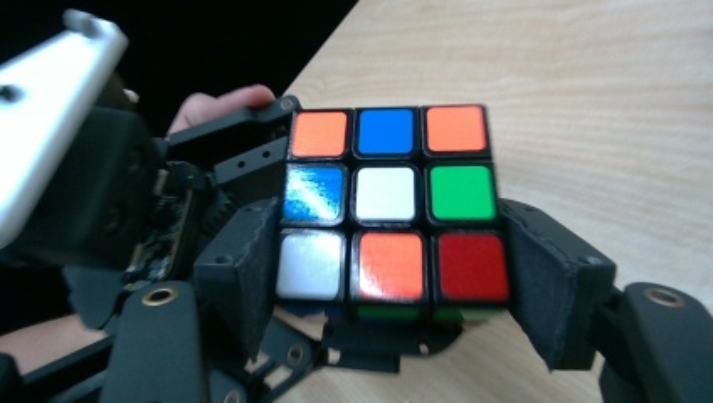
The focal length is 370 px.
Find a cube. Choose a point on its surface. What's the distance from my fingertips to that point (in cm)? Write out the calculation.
Where the fingertips would meet: pixel (384, 222), depth ~ 11.2 cm
Cube: pixel (385, 193), depth ~ 8.4 cm
Ahead = object depth - fingertip depth = 8.4 - 11.2 = -2.8 cm
Right of the fingertips ~ -0.2 cm
Down from the fingertips ~ -0.8 cm
Straight-line distance = sqrt(ahead**2 + right**2 + down**2) = sqrt((-2.8)**2 + (-0.2)**2 + (-0.8)**2) = 2.9 cm
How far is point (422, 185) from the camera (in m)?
0.08
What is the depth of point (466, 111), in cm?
9.1
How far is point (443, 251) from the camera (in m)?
0.08
